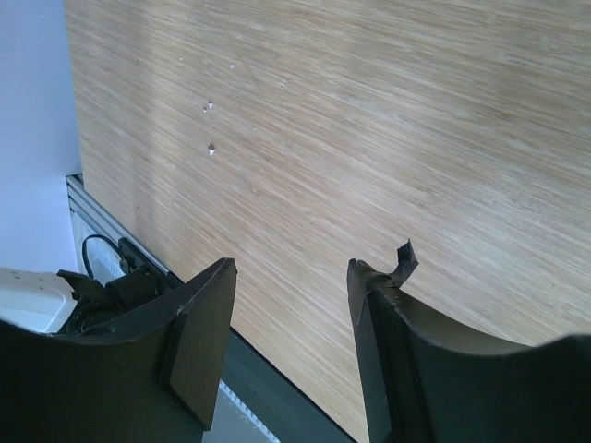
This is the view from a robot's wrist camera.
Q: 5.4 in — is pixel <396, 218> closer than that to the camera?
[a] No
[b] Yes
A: [a] No
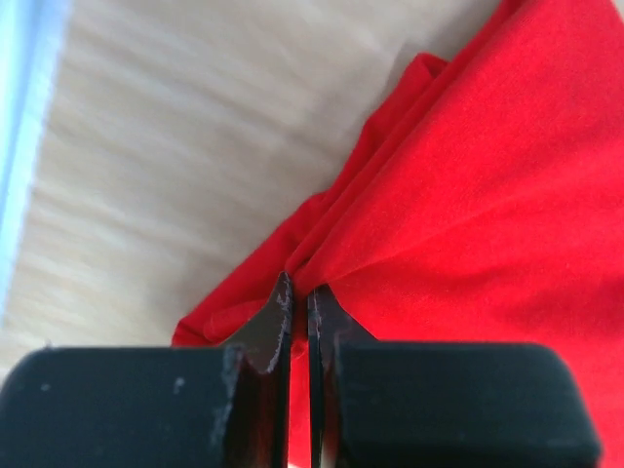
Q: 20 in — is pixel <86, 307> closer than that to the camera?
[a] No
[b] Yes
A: [b] Yes
